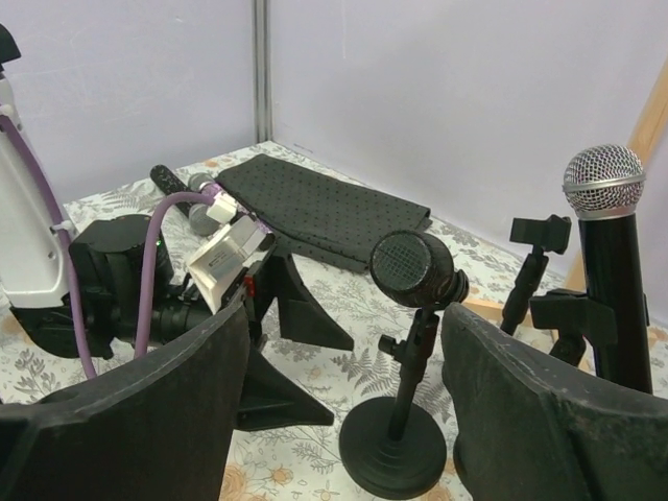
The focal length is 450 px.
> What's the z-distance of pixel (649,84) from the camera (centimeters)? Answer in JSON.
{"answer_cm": 58.8}
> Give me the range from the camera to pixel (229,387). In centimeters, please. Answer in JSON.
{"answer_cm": 12.3}
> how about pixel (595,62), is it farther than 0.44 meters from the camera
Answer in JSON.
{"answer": true}
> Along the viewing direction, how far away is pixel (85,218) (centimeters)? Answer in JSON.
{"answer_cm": 78.7}
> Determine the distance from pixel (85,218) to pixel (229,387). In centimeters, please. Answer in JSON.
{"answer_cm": 78.1}
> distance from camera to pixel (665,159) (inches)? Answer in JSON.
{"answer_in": 24.0}
